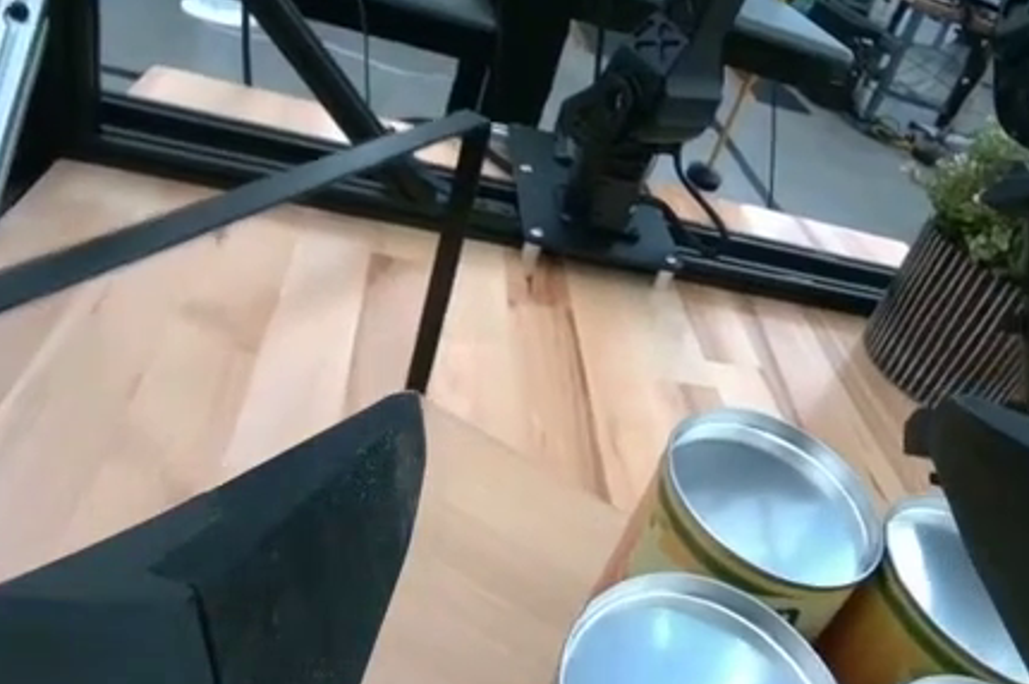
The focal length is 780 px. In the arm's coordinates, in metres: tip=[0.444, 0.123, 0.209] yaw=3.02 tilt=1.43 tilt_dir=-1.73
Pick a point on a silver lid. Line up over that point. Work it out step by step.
Silver lid: pixel (680, 646)
Where the gripper would land: below the picture
Gap right in the picture ~ 0.029 m
Gap up in the picture ~ 0.025 m
Picture right, in the arm's axes = (cos(yaw), sin(yaw)) = (cos(3.02), sin(3.02)) = (-0.993, 0.121)
Picture up, in the arm's axes = (-sin(yaw), cos(yaw)) = (-0.121, -0.993)
Move = gap right * picture right + gap up * picture up = 0.029 * (-0.993, 0.121) + 0.025 * (-0.121, -0.993) = (-0.032, -0.021) m
New position = tip + move = (0.444, 0.123) + (-0.032, -0.021) = (0.412, 0.102) m
Distance to move = sqrt((-0.032)**2 + (-0.021)**2) = 0.038 m
Lined up before the move (within 0.02 m)? 0.038 >= 0.02, so no
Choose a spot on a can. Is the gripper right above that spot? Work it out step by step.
Can: pixel (754, 515)
Where the gripper would land: below the picture
Gap right in the picture ~ 0.054 m
Gap up in the picture ~ 0.071 m
Picture right, in the arm's axes = (cos(yaw), sin(yaw)) = (cos(3.02), sin(3.02)) = (-0.993, 0.121)
Picture up, in the arm's axes = (-sin(yaw), cos(yaw)) = (-0.121, -0.993)
Move = gap right * picture right + gap up * picture up = 0.054 * (-0.993, 0.121) + 0.071 * (-0.121, -0.993) = (-0.062, -0.064) m
New position = tip + move = (0.444, 0.123) + (-0.062, -0.064) = (0.382, 0.059) m
Distance to move = sqrt((-0.062)**2 + (-0.064)**2) = 0.089 m
Lined up (within 0.02 m)? 0.089 >= 0.02, so no
